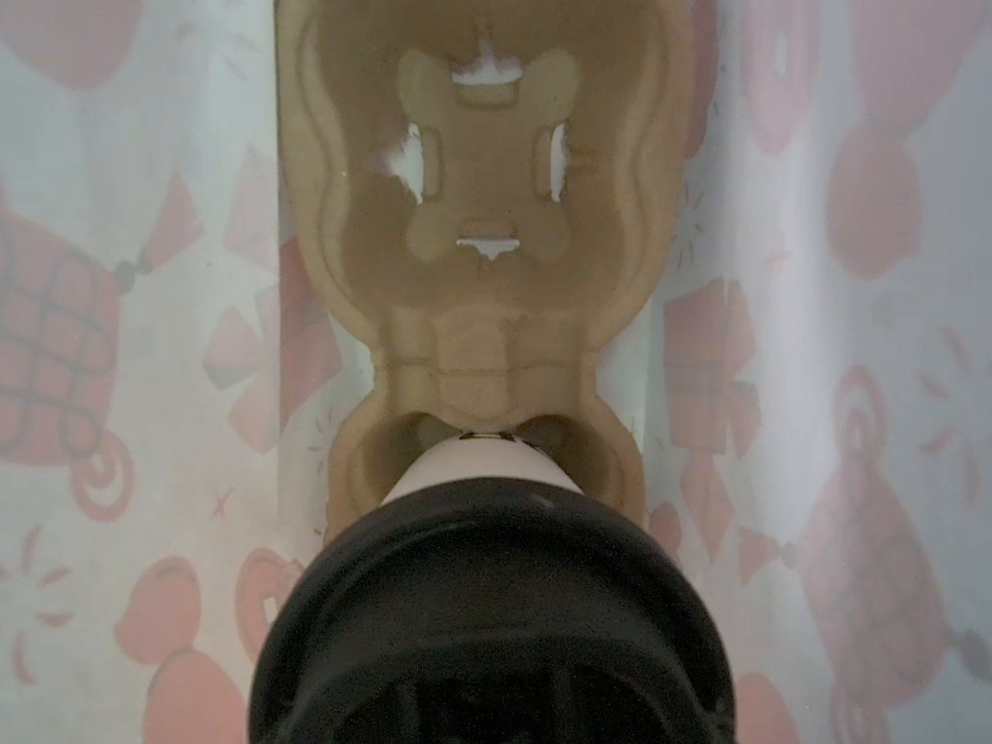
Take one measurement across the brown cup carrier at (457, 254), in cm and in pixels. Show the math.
Real span ≈ 9.9 cm
Edge pixels: (304, 257), (668, 250)
Apparent span = √((668 - 304)² + (257 - 250)²) = 364 px
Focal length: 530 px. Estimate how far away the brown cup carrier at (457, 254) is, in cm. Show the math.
Depth = focal length × real span / apparent span = 530 × 9.9 / 364 = 14.4 cm
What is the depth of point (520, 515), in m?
0.09
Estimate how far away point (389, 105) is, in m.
0.14
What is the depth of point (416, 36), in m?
0.13
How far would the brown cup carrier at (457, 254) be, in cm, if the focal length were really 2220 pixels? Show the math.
Depth = focal length × real span / apparent span = 2220 × 9.9 / 364 = 60.4 cm
